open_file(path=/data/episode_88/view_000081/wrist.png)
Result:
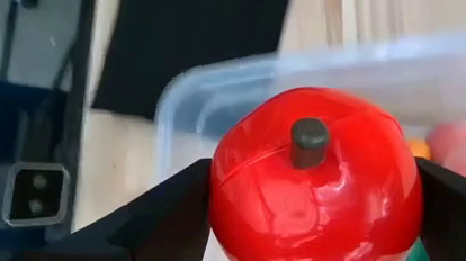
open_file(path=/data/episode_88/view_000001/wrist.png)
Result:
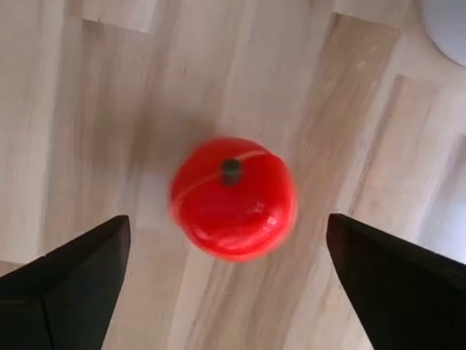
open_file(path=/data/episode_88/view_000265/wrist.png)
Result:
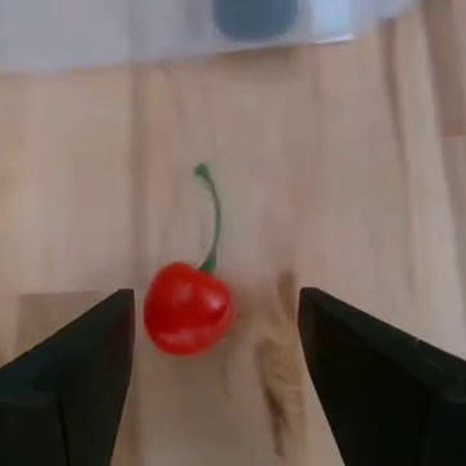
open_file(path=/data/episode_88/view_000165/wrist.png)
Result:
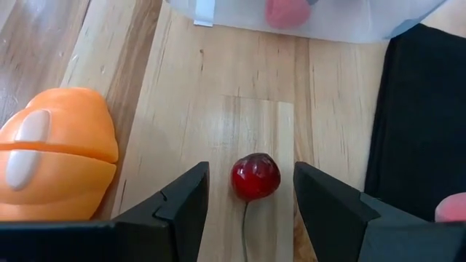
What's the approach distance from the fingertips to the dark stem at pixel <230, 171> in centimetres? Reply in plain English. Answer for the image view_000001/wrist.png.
The forward offset of the dark stem at pixel <230, 171> from the gripper's fingertips along the approach axis is 2.4 cm.
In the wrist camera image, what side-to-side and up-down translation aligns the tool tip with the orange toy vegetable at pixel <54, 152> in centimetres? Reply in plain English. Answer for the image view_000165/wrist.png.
The sideways and vertical offset from the gripper's axis to the orange toy vegetable at pixel <54, 152> is 7.8 cm left and 1.9 cm up.
